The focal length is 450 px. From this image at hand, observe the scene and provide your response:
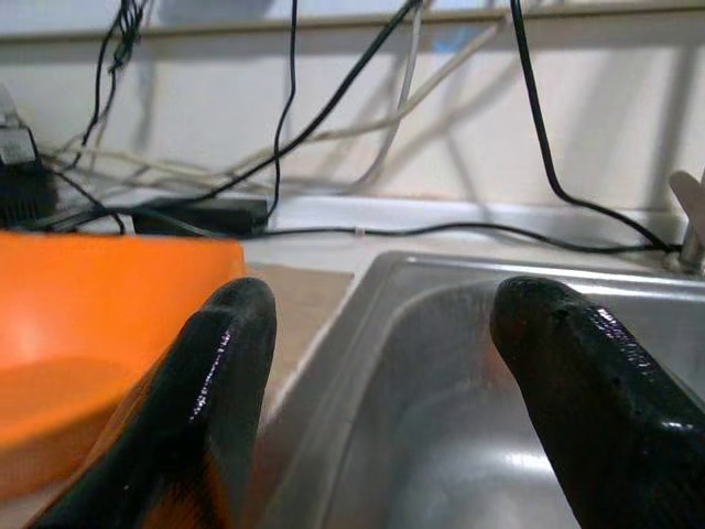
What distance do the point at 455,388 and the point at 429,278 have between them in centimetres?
9.2

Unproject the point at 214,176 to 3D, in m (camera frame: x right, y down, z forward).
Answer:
(-0.148, -0.088, 0.487)

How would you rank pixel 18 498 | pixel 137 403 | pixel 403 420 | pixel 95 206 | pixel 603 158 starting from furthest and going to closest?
pixel 95 206, pixel 603 158, pixel 403 420, pixel 18 498, pixel 137 403

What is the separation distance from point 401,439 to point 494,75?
32.4cm

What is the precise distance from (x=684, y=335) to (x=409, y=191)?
266 mm

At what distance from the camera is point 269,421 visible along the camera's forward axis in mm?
196

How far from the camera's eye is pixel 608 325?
73mm

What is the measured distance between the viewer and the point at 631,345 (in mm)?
69

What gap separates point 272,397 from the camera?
0.698 ft

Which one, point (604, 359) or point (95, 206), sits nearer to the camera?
point (604, 359)

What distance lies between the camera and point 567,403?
7.5 centimetres

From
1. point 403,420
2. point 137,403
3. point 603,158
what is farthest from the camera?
point 603,158

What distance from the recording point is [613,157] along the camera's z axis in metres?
0.40

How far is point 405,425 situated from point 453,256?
0.497ft

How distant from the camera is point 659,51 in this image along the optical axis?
0.37 metres

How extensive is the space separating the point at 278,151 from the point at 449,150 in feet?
0.55

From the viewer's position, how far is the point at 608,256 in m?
0.40

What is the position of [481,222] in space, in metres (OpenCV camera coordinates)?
(0.132, -0.035, 0.442)

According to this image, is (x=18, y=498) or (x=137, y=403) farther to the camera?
(x=18, y=498)

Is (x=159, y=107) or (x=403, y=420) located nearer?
(x=403, y=420)

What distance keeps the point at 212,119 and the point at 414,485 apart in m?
0.41

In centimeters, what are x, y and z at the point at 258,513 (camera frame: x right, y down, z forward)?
(-3.1, 8.7, 15.0)

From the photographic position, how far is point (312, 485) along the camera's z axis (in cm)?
16.3
